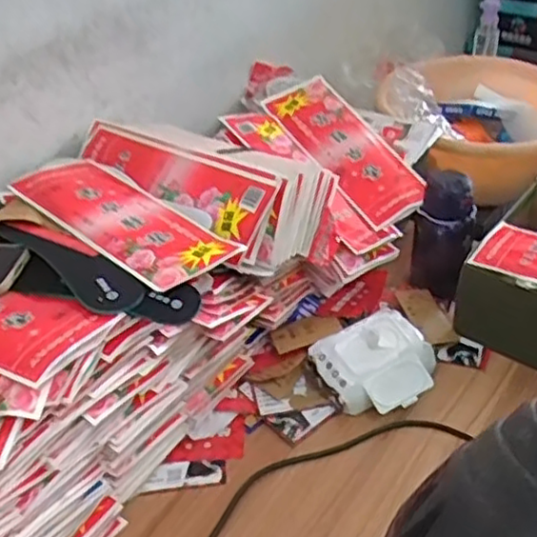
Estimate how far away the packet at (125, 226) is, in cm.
80.4
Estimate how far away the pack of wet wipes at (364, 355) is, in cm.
91.1
